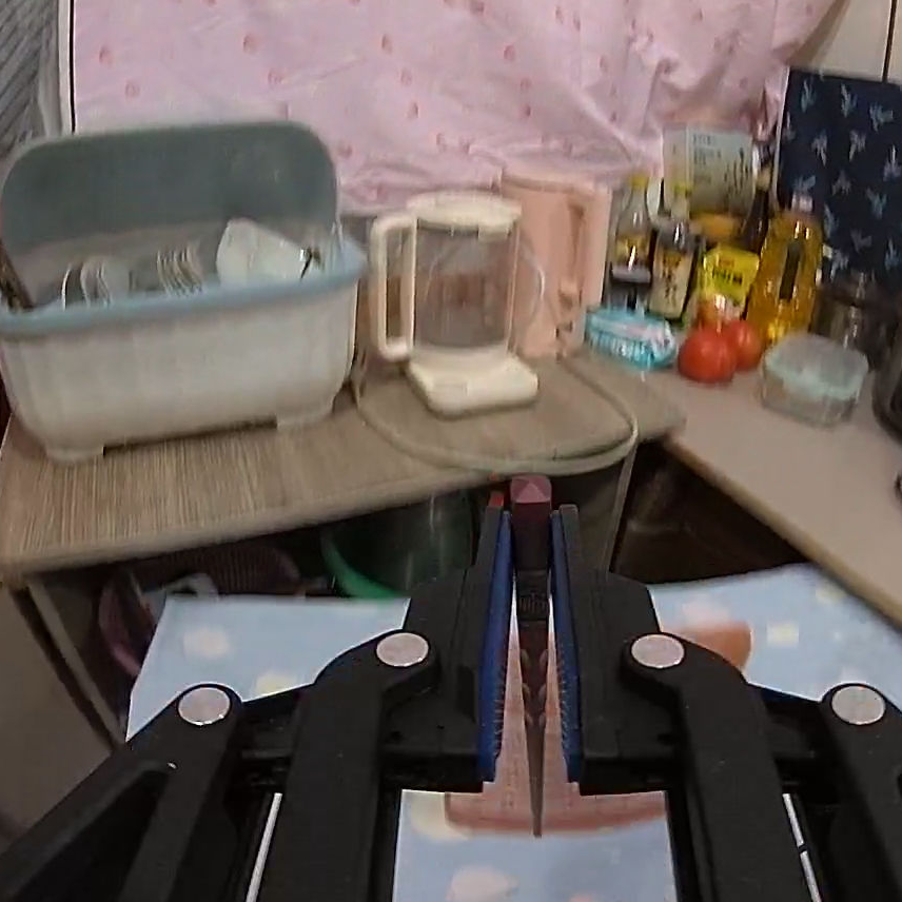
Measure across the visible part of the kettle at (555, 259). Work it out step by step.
Actual size ≈ 24.7 cm
Edge pixels: (555, 175), (555, 355)
Apparent size = 355 − 175 = 180 px
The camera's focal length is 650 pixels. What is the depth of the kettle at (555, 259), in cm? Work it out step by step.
Distance from the camera = focal length × actual size / apparent size = 650 × 24.7 / 180 = 89.2 cm
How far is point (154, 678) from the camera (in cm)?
40.8
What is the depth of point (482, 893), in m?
0.30
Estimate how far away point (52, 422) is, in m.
0.50
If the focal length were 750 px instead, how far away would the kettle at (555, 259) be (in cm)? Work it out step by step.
Distance from the camera = focal length × actual size / apparent size = 750 × 24.7 / 180 = 102.9 cm
